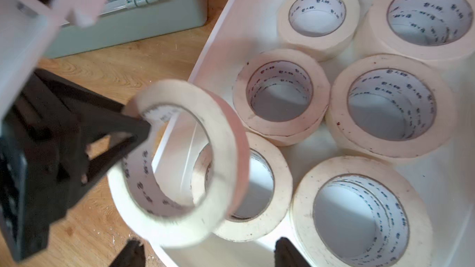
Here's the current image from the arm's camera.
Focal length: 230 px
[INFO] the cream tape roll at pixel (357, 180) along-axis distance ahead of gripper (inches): 5.5
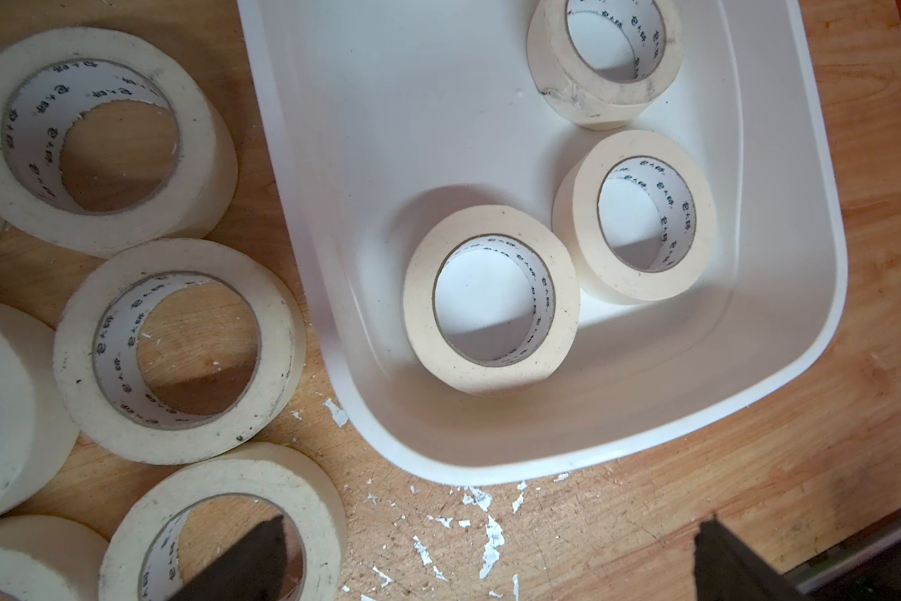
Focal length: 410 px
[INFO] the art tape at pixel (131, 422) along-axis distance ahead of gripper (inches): 4.1
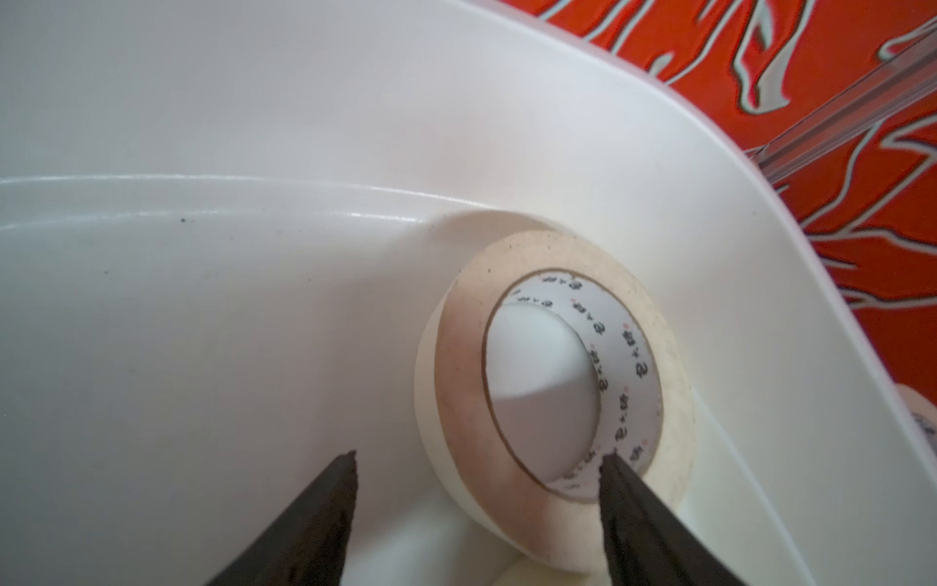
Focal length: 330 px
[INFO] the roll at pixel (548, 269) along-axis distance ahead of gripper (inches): 2.5
